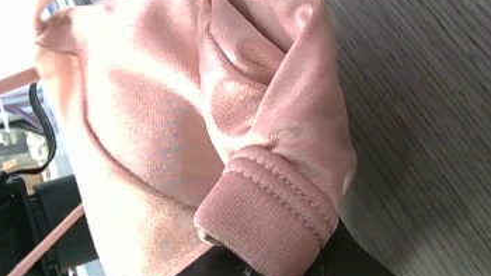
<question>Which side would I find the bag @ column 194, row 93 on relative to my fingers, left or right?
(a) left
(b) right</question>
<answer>(a) left</answer>
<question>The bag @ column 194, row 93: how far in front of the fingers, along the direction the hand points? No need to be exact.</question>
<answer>1cm</answer>
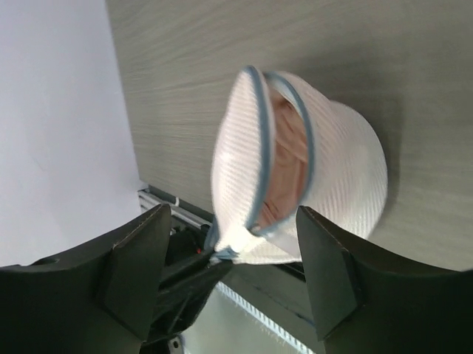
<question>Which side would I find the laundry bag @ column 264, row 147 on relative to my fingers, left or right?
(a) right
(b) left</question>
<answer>(a) right</answer>
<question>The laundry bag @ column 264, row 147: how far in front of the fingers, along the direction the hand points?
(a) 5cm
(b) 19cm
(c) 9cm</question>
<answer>(a) 5cm</answer>
